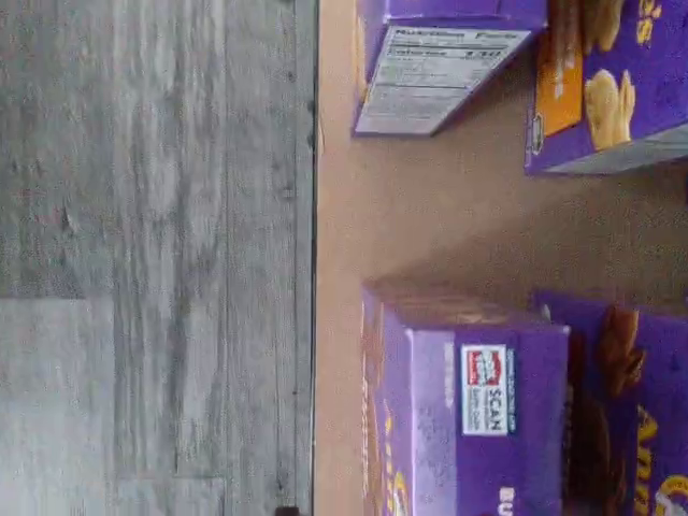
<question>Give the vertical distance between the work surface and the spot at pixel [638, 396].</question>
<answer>around 136 mm</answer>
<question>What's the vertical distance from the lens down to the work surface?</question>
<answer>around 382 mm</answer>
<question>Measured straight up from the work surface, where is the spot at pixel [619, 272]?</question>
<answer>around 0 mm</answer>
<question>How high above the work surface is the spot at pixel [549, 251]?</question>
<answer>around 0 mm</answer>
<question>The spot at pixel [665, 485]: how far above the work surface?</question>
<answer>around 156 mm</answer>
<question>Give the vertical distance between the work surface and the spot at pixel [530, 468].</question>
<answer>around 203 mm</answer>
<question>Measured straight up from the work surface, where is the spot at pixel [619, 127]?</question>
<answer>around 118 mm</answer>
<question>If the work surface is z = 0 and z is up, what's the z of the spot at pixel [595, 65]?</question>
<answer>around 96 mm</answer>
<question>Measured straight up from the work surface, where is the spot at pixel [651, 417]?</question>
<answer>around 145 mm</answer>
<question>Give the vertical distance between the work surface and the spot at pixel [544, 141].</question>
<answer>around 33 mm</answer>
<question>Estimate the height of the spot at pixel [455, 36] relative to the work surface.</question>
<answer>around 189 mm</answer>
